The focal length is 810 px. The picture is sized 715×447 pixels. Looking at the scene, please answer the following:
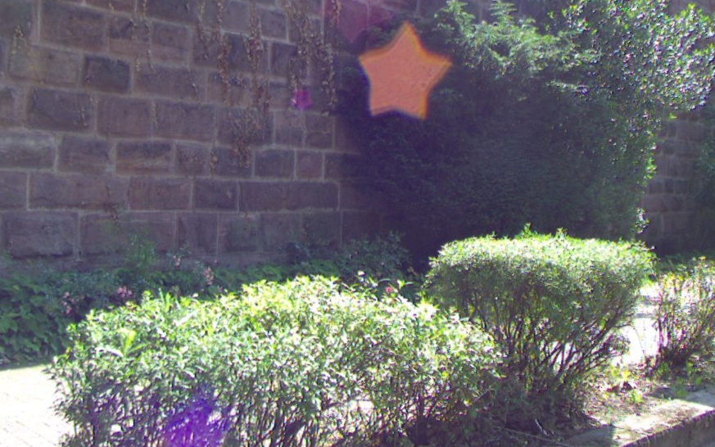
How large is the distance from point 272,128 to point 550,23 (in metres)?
4.58

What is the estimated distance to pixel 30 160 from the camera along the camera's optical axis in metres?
7.31

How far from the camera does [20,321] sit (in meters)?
5.90

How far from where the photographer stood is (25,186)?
7.29m

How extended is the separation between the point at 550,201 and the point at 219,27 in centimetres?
501

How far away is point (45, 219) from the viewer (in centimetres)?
743

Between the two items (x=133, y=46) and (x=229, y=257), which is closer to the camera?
(x=133, y=46)

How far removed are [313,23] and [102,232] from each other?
3.87 metres

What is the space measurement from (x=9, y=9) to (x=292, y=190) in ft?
13.4

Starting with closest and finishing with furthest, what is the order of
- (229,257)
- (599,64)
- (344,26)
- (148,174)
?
(148,174) < (229,257) < (344,26) < (599,64)

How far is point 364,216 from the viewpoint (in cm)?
1107

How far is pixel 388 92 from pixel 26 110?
463 centimetres

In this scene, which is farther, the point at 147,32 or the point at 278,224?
the point at 278,224

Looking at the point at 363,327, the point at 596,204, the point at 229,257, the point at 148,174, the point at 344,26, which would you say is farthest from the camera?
the point at 596,204

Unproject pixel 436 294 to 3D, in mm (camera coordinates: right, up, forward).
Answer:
(397, -355, 4360)

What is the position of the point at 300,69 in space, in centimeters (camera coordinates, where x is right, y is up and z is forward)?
(-71, 181, 989)

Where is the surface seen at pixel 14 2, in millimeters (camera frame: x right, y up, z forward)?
(-3135, 1952, 7038)

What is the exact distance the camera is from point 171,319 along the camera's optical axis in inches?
270

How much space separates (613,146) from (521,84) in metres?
2.19

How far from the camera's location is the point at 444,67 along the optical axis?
33.3 feet

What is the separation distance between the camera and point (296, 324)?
306 inches

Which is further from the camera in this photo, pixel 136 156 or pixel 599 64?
pixel 599 64

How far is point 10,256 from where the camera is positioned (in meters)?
7.21
